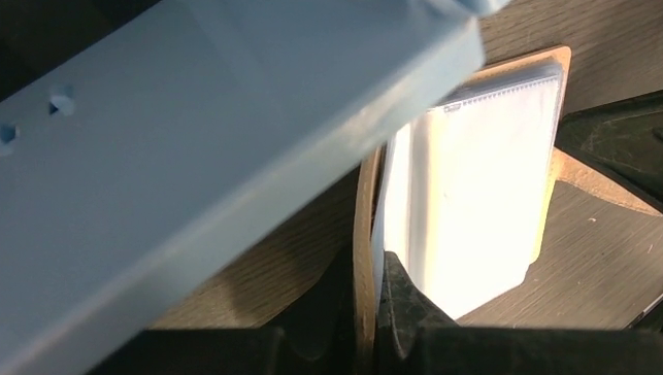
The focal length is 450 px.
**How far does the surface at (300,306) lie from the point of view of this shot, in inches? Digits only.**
3.6

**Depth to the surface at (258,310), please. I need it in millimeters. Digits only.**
141

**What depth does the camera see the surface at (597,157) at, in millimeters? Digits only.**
166

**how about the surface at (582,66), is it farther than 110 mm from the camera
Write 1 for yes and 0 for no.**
1

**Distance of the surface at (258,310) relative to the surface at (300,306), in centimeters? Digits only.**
5.3

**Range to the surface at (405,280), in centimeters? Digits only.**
10.7

